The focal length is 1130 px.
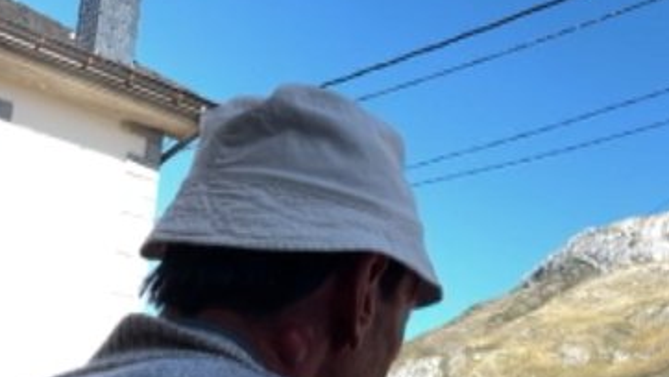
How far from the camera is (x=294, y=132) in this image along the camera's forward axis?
50.5 inches

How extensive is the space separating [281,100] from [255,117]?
0.04m

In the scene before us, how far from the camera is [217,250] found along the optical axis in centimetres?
124

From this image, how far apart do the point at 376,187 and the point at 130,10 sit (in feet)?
37.6

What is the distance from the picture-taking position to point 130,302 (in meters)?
10.7

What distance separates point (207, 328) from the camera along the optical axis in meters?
1.21

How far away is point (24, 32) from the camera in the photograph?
32.8 feet

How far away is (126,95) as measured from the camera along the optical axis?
1058 centimetres

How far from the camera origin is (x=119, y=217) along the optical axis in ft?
34.6

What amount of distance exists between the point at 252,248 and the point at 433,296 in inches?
12.4

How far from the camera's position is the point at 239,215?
1237 millimetres

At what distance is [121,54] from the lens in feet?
39.9

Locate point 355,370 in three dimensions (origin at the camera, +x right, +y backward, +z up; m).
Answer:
(0.02, -1.29, -0.21)

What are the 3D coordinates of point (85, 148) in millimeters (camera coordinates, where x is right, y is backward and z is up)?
(-2204, -10584, 353)

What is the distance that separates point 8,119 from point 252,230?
9405 millimetres

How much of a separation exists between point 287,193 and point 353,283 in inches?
4.9

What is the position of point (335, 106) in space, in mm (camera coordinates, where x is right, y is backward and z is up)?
(2, -1293, 93)
